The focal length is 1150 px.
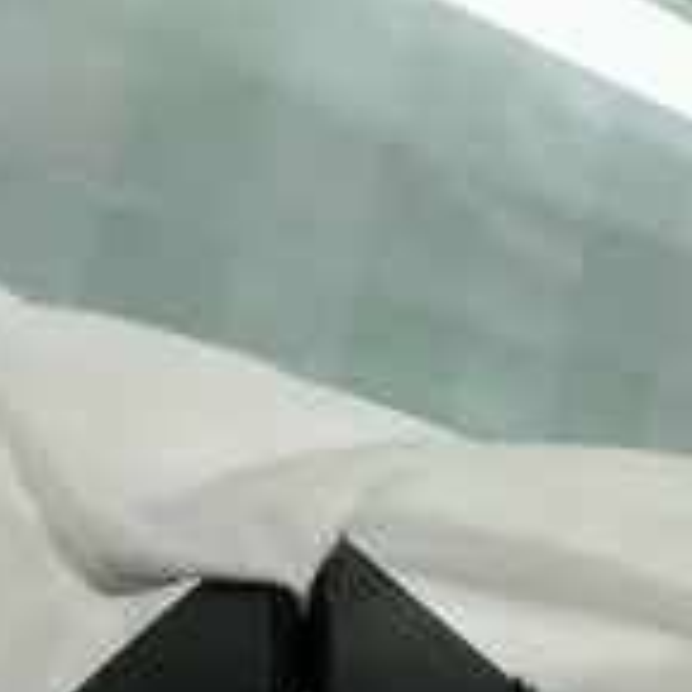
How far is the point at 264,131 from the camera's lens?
31.8 centimetres

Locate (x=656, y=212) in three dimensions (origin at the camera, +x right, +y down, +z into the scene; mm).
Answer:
(103, -44, 385)

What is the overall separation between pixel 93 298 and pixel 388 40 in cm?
12.0

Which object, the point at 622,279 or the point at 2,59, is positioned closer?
the point at 2,59

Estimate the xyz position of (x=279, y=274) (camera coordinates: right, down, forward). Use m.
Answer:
(-0.018, -0.020, 0.316)

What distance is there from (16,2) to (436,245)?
0.134 meters

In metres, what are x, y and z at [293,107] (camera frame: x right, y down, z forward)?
(-0.015, -0.067, 0.323)

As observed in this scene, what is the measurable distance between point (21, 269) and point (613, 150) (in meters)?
0.198

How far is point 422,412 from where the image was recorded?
13.18 inches

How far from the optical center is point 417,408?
1.096 ft

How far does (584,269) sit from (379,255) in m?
0.075

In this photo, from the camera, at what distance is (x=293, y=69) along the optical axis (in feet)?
1.065

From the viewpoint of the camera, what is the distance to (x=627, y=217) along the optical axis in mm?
378

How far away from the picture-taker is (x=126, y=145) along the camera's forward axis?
299 mm

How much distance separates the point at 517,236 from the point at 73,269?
5.52 inches

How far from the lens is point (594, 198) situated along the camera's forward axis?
1.222 feet

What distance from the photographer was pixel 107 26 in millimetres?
300

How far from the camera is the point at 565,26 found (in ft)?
1.224

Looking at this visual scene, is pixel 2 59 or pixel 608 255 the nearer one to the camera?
pixel 2 59

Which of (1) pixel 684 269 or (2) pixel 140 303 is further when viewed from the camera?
(1) pixel 684 269
